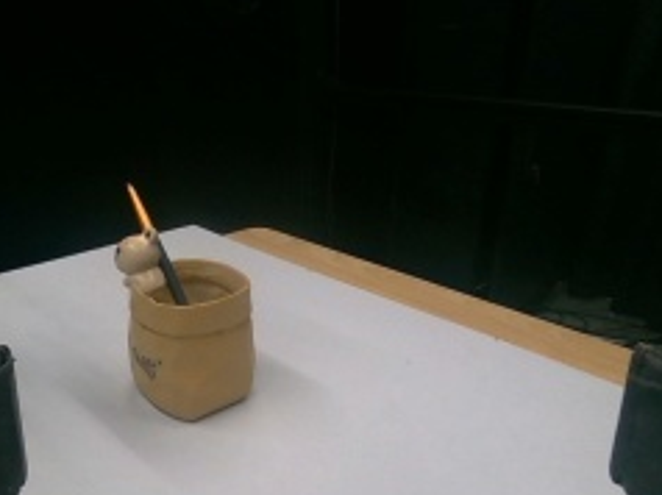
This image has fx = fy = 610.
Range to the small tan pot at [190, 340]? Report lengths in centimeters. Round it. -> It's roughly 34 cm from the lens.
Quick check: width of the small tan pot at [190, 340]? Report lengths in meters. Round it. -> The small tan pot at [190, 340]: about 0.07 m.
